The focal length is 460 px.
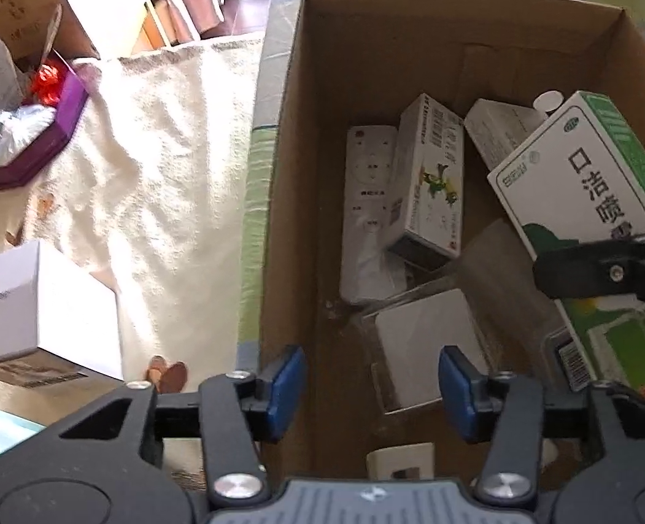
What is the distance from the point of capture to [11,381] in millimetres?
463

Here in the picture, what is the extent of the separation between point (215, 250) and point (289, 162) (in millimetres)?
431

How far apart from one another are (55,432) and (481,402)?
93mm

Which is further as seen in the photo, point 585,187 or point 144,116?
point 144,116

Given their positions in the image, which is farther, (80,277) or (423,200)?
(80,277)

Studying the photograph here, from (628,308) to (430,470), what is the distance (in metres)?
0.134

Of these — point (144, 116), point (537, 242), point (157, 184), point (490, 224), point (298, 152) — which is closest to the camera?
point (537, 242)

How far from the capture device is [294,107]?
214 millimetres

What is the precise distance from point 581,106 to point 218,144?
2.050ft

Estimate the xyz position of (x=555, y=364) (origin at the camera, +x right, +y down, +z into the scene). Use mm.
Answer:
(117, 53, 207)

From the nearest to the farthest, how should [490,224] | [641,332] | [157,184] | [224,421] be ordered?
[224,421] → [641,332] → [490,224] → [157,184]

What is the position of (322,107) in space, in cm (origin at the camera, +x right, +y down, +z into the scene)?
(-0.1, -11.0, 31.4)

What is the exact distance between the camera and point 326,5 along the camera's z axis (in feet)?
0.789

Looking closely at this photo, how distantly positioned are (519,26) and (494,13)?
1.9 cm

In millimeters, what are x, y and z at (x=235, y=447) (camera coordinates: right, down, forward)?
(-16, 33, 75)

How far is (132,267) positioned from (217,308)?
0.151 m

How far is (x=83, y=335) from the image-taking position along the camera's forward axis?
492 millimetres

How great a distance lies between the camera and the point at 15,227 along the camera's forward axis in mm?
686

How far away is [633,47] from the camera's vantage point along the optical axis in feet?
0.695

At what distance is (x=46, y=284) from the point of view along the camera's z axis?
0.438 meters

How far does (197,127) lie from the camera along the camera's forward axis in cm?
70.8

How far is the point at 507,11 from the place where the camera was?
9.06 inches

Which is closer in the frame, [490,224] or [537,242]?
[537,242]
